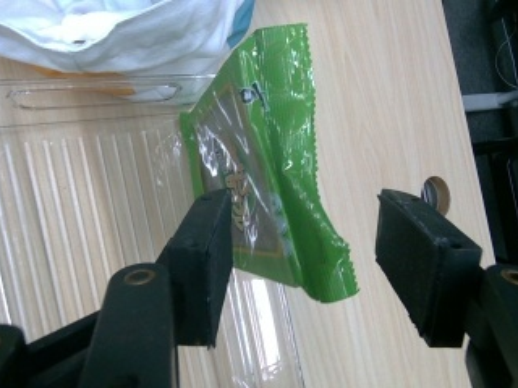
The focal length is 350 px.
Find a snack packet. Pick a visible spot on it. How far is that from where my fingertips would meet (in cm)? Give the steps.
Where the fingertips would meet: pixel (302, 214), depth ≈ 11.2 cm
Snack packet: pixel (271, 162), depth ≈ 14.8 cm
Ahead = object depth − fingertip depth = 14.8 − 11.2 = 3.6 cm
Right of the fingertips ≈ -1.0 cm
Down from the fingertips ≈ -2.0 cm
Total distance = √(ahead² + right² + down²) = √(3.6² + (-1.0)² + (-2.0)²) = 4.2 cm
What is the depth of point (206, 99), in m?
0.197
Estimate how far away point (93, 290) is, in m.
0.236
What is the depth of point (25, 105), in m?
0.225
